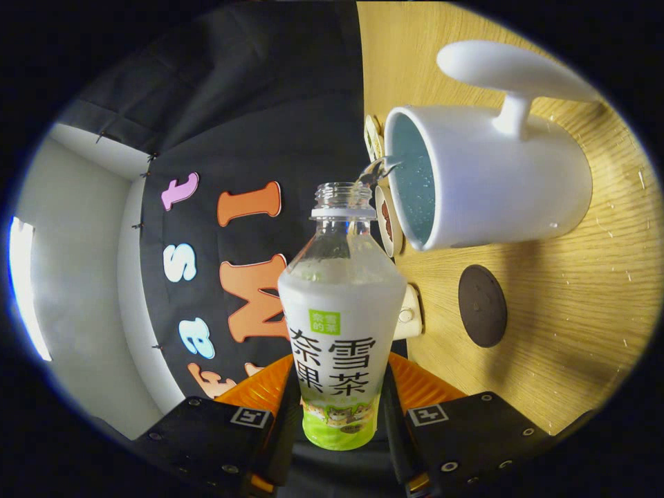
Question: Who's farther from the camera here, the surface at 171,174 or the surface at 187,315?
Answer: surface at 171,174

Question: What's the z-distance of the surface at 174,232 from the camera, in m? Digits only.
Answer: 0.934

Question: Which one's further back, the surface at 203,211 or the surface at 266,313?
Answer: surface at 203,211

